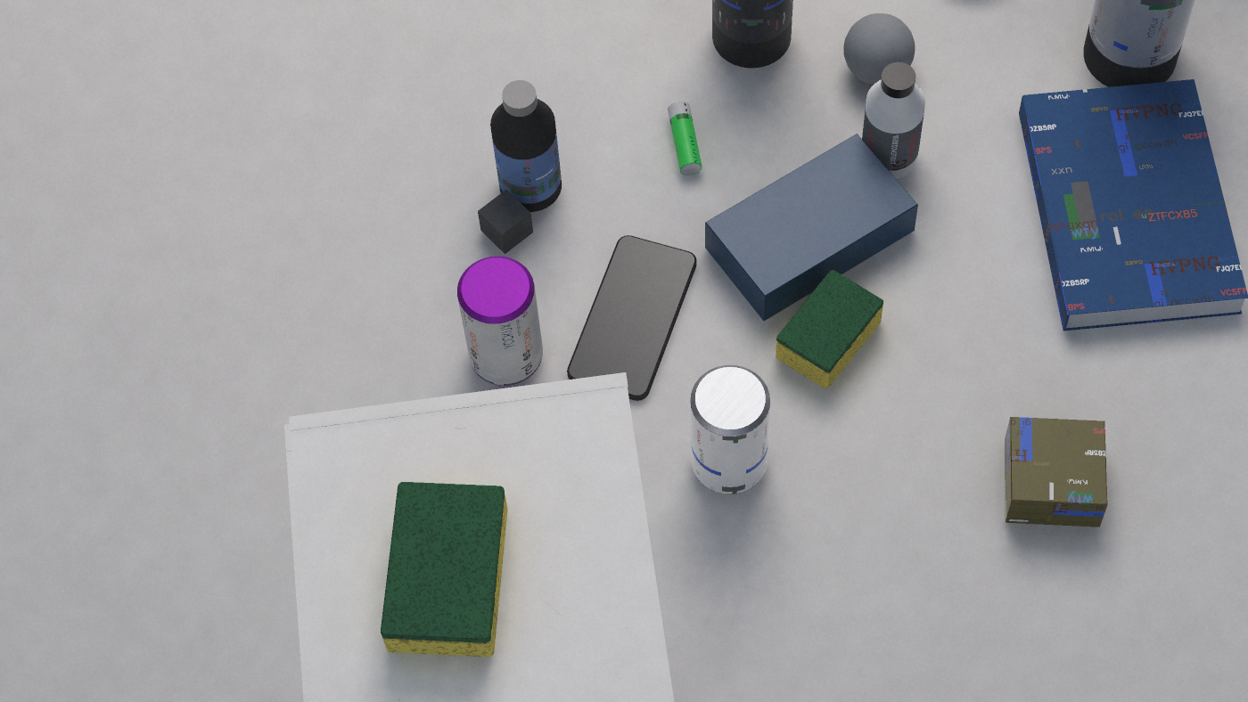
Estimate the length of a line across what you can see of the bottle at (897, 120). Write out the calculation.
True size ≈ 5.2 cm
Edge pixels: (865, 116), (922, 123)
Size in pixels = √((922 − 865)² + (123 − 116)²) = 57 px
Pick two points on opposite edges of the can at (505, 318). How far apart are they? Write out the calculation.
True size ≈ 6.4 cm
Edge pixels: (464, 327), (537, 313)
Size in pixels = √((537 − 464)² + (327 − 313)²) = 74 px
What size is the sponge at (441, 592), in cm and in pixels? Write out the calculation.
True size ≈ 10.7 cm
Edge pixels: (436, 653), (452, 484)
Size in pixels = √((452 − 436)² + (653 − 484)²) = 170 px
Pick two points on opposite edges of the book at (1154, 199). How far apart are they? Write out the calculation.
True size ≈ 16.8 cm
Edge pixels: (1042, 223), (1221, 186)
Size in pixels = √((1221 − 1042)² + (223 − 186)²) = 183 px
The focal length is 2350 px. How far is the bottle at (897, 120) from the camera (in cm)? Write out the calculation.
Distance from the camera = focal length × true size / size in pixels = 2350 × 5.2 / 57 = 214.4 cm
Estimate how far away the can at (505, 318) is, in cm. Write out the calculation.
Distance from the camera = focal length × true size / size in pixels = 2350 × 6.4 / 74 = 203.2 cm
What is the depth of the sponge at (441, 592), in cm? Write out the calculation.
Distance from the camera = focal length × true size / size in pixels = 2350 × 10.7 / 170 = 147.9 cm
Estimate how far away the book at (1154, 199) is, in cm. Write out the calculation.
Distance from the camera = focal length × true size / size in pixels = 2350 × 16.8 / 183 = 215.7 cm
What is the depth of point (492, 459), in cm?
151.2
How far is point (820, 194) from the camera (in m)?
2.119
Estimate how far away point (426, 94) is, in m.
2.241
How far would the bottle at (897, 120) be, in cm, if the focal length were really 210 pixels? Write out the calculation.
Distance from the camera = focal length × true size / size in pixels = 210 × 5.2 / 57 = 19.2 cm
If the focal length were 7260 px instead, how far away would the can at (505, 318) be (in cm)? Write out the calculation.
Distance from the camera = focal length × true size / size in pixels = 7260 × 6.4 / 74 = 627.9 cm
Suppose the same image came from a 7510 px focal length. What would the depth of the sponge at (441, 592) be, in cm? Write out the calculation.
Distance from the camera = focal length × true size / size in pixels = 7510 × 10.7 / 170 = 472.7 cm
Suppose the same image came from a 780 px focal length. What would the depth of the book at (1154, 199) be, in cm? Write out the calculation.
Distance from the camera = focal length × true size / size in pixels = 780 × 16.8 / 183 = 71.6 cm
